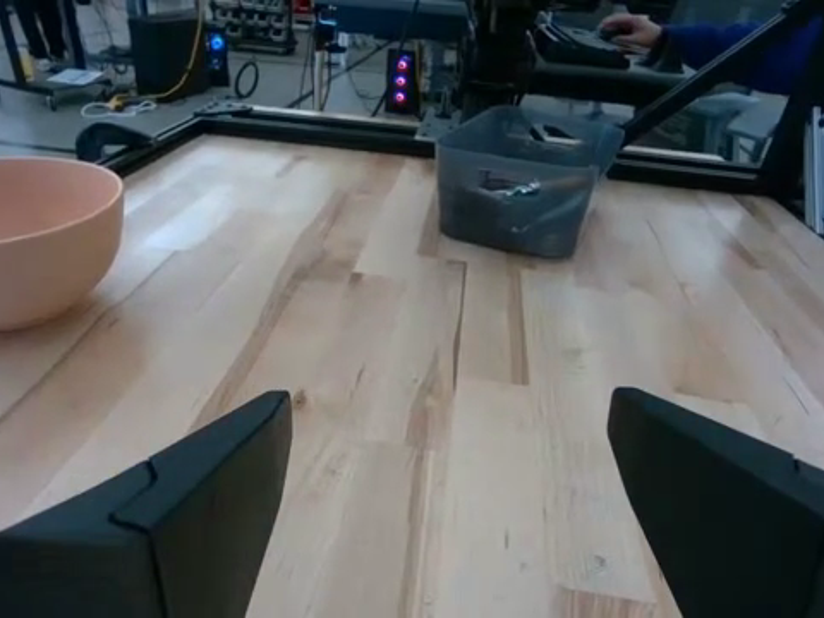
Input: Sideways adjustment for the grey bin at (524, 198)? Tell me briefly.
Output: Should be 8.9 cm to the right.
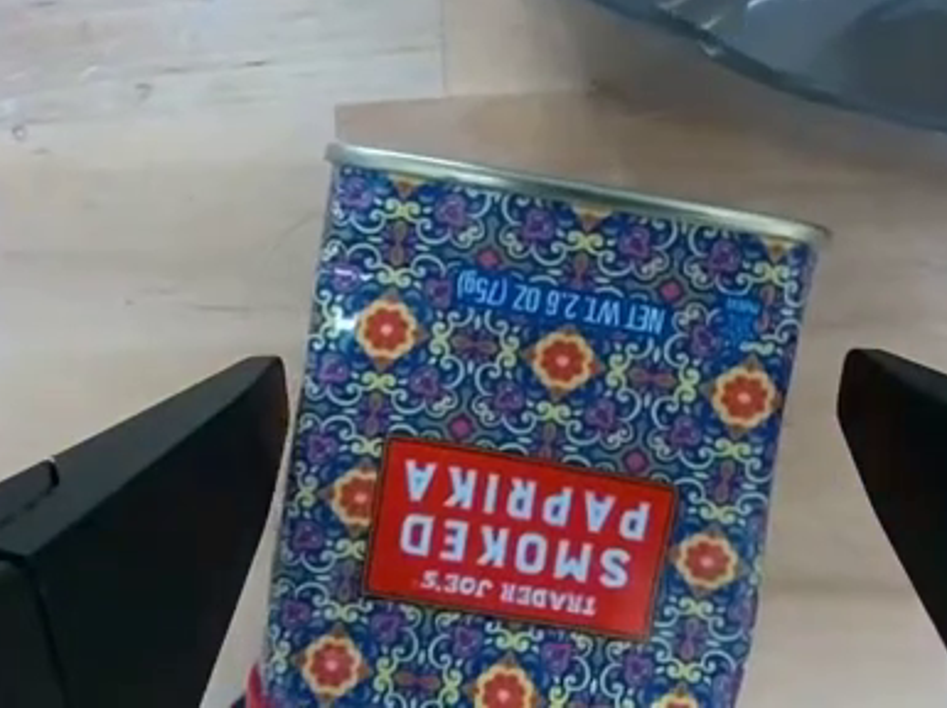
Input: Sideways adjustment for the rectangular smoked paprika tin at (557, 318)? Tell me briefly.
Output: Should be 0.5 cm to the left.
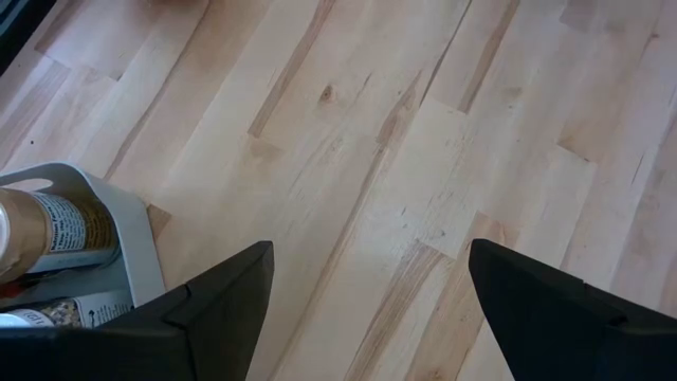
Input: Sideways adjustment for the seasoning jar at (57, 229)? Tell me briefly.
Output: Should be 19.2 cm to the left.
